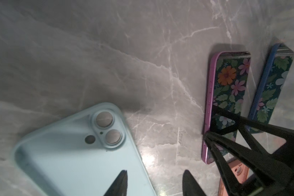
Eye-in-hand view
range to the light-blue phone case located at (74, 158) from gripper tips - 70 millimetres
